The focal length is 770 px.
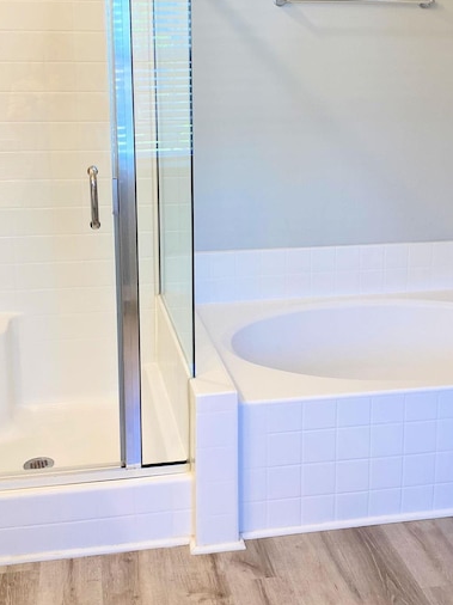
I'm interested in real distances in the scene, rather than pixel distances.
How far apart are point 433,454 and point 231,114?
1542mm

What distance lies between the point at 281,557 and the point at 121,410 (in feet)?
2.18

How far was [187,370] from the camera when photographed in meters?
2.48

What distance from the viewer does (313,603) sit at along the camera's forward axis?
216 centimetres

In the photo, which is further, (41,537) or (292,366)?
(292,366)

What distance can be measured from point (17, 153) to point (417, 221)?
1.75 metres

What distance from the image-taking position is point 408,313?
3.34 meters

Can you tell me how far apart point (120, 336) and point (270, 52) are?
1404 mm

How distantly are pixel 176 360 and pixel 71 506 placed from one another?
56 centimetres

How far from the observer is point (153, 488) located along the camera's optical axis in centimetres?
238

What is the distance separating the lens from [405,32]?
3.16 m

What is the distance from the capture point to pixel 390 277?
3.45m

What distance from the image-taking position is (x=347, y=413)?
8.02 ft

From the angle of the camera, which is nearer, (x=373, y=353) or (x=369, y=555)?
(x=369, y=555)

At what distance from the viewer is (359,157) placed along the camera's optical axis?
3.28 metres

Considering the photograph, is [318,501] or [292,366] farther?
[292,366]

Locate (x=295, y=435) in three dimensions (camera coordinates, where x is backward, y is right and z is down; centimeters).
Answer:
(-243, 22, 41)

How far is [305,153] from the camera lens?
322 centimetres

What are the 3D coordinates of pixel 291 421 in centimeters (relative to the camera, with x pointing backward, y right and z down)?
(-242, 20, 37)

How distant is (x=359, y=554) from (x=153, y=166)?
4.41 feet

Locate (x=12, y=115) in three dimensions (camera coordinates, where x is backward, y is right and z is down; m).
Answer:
(-3.00, -0.85, -0.74)
